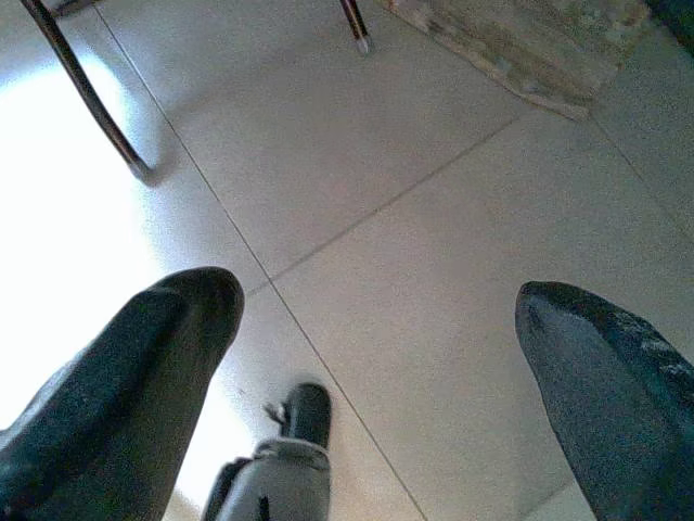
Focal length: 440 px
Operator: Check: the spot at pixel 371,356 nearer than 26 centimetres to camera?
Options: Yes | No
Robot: No
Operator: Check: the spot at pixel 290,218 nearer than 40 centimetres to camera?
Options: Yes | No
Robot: No
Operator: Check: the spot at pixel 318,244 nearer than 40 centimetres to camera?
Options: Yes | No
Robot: No
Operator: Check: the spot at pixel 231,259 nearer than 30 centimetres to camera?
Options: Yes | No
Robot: No
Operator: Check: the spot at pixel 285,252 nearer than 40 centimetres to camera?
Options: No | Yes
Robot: No
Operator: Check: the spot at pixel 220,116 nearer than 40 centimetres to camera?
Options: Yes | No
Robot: No
